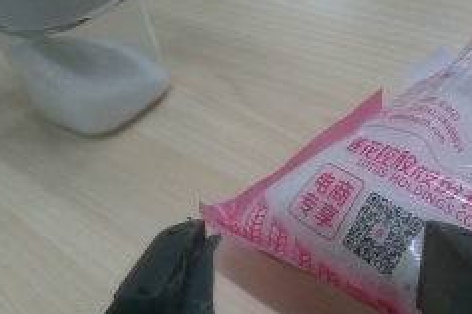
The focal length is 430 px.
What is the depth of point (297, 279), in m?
0.184
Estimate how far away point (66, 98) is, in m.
0.239
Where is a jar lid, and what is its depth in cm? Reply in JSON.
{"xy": [24, 6], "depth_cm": 19.4}
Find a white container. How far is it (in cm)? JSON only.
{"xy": [70, 26], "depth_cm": 20.7}
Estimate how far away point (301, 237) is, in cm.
16.3
